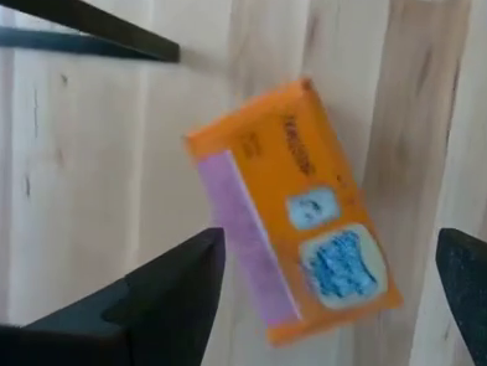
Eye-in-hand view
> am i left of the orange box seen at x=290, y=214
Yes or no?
No.
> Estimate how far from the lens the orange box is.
0.11 m.
